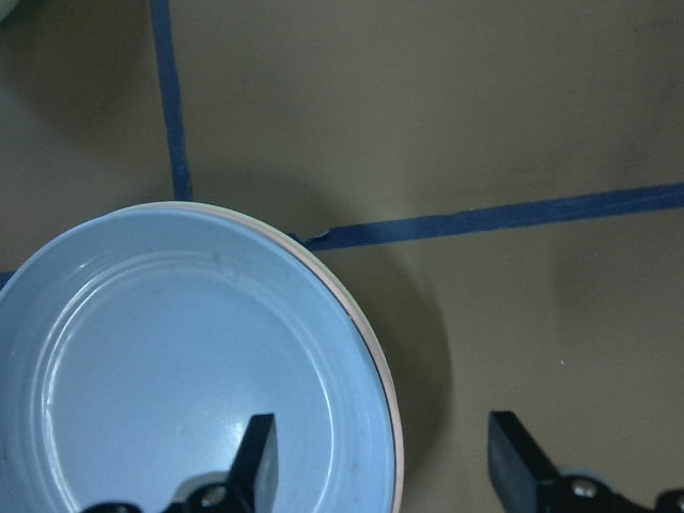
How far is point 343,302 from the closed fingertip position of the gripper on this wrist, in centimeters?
5.8

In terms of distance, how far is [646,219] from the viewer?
0.663 ft

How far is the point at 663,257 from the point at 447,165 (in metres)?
0.096

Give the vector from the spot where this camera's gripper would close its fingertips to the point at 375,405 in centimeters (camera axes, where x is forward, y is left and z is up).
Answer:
(4.9, -0.1, -0.4)

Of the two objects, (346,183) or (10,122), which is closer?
(346,183)

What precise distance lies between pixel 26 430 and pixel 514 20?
0.981ft

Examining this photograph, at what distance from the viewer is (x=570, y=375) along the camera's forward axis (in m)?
0.213

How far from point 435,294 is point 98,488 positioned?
7.71 inches

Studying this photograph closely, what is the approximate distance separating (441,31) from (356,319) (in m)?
0.129

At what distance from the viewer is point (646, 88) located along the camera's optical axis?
0.199m

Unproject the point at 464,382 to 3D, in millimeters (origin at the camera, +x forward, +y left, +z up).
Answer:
(223, -52, -58)

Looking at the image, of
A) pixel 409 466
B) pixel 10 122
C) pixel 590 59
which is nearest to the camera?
pixel 590 59

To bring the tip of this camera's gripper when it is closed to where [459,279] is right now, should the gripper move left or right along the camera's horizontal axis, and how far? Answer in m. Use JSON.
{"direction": "right", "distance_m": 0.038}

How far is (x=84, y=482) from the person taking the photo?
250 millimetres

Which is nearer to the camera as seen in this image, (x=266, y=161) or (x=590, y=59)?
(x=590, y=59)

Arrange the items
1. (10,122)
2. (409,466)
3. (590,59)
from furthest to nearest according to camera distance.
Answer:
(10,122), (409,466), (590,59)

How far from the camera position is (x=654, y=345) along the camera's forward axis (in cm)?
20.5

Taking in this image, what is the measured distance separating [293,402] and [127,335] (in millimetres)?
88

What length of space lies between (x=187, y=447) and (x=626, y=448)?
0.663 feet

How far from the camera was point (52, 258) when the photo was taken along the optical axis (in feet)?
0.729

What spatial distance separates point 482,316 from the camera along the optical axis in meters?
0.219

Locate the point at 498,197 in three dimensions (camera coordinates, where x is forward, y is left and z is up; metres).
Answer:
(0.214, -0.065, 0.024)

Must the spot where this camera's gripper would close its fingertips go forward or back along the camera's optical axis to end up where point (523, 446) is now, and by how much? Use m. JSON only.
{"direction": "back", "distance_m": 0.030}

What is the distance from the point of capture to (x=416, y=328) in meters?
0.226

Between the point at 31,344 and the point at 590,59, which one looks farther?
the point at 31,344

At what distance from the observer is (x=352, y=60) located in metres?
0.223

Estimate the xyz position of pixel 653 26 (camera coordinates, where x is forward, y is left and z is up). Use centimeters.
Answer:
(19.8, -12.3, 9.2)
